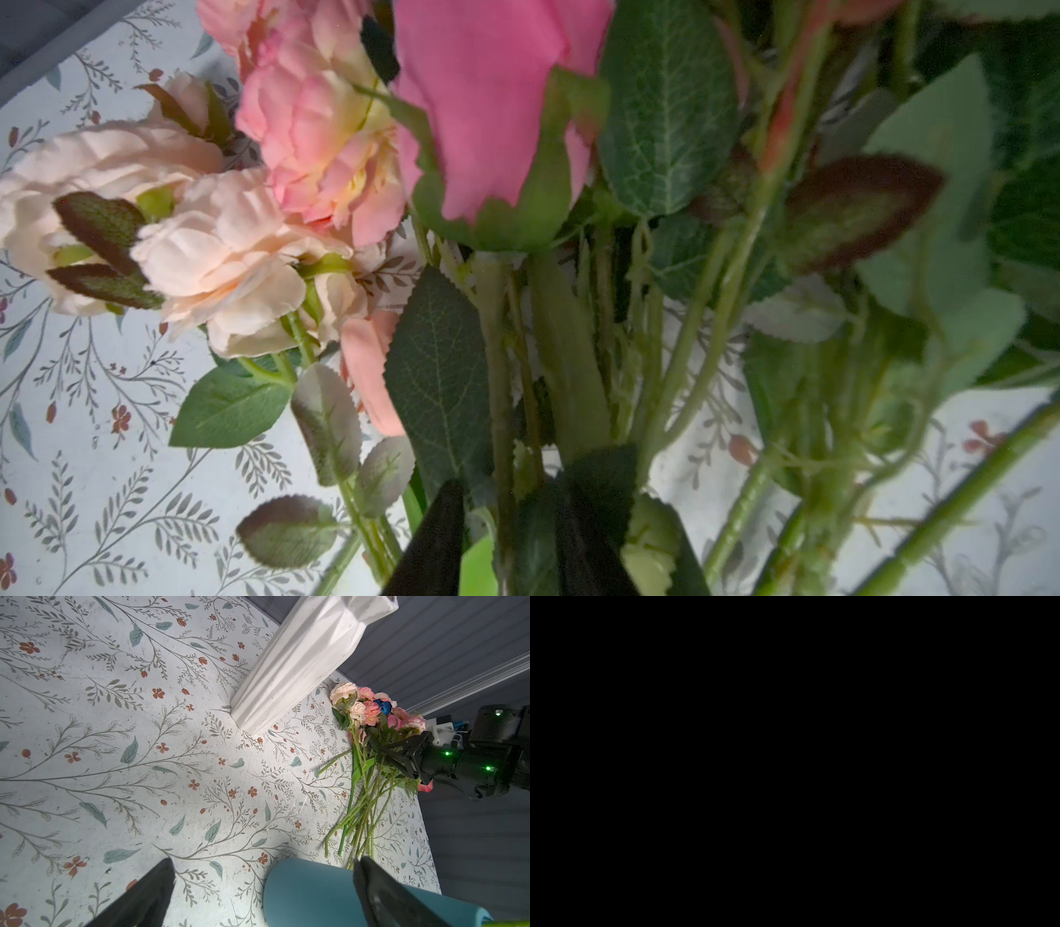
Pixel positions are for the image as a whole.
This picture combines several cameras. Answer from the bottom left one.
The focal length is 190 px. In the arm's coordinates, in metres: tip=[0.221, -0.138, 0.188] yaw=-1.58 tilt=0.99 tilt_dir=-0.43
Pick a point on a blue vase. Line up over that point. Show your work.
Blue vase: pixel (310, 894)
Going straight down, the gripper lands at: (188, 857)
Gap right in the image ≈ 0.114 m
Gap up in the image ≈ -0.035 m
Image right, in the arm's axes = (cos(yaw), sin(yaw)) = (cos(-1.58), sin(-1.58)) = (-0.009, -1.000)
Image up, in the arm's axes = (-sin(yaw), cos(yaw)) = (1.000, -0.009)
Move = gap right · image right + gap up · image up = 0.114 · (-0.009, -1.000) + (-0.035) · (1.000, -0.009) = (-0.036, -0.114) m
New position = tip + move = (0.221, -0.138) + (-0.036, -0.114) = (0.185, -0.252) m
Distance to move = √((-0.036)² + (-0.114)²) = 0.120 m
Already lined up (within 0.02 m)? 0.120 ≥ 0.02, so no
